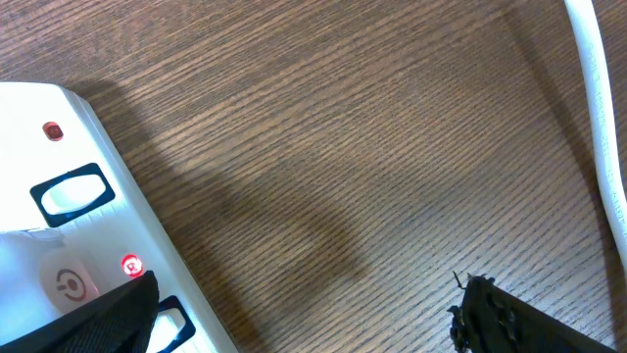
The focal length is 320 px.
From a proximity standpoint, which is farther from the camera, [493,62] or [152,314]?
[493,62]

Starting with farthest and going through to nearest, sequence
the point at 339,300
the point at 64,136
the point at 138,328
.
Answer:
the point at 339,300 > the point at 64,136 > the point at 138,328

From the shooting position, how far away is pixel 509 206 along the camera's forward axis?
14.1cm

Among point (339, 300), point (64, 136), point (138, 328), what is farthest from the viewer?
point (339, 300)

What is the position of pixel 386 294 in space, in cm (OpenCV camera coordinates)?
(3.2, 5.0, 13.2)

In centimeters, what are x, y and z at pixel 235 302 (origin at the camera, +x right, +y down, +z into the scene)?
(-3.0, 5.1, 12.7)

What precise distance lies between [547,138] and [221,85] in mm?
150

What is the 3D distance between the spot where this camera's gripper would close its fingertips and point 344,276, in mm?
40

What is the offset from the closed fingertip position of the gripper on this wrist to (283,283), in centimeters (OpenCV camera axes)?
(-1.1, 0.9, 3.4)

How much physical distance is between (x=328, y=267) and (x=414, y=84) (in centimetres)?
9.0

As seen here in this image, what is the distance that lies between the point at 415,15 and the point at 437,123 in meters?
0.053

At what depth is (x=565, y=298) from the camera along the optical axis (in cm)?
13.8

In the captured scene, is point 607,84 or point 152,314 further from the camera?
point 607,84

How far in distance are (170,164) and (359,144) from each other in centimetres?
8.0

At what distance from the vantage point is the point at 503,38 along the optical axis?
0.495ft

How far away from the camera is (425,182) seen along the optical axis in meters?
0.139

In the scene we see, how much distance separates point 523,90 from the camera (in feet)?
0.487

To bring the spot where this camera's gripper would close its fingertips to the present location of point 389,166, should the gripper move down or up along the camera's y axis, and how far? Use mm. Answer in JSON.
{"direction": "up", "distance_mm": 39}

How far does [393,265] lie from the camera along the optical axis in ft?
0.439

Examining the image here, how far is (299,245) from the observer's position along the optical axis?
0.432 feet

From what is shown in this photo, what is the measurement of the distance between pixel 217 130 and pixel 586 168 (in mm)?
169

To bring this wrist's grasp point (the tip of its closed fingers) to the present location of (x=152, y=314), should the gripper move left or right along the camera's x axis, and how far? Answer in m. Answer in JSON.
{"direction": "left", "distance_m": 0.046}

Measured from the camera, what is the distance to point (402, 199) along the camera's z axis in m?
0.138

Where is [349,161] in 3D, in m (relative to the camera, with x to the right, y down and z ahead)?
(0.017, -0.006, 0.138)

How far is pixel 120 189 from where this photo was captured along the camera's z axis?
4.36 inches

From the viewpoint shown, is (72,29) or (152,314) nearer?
(152,314)

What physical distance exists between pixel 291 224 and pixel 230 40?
84mm
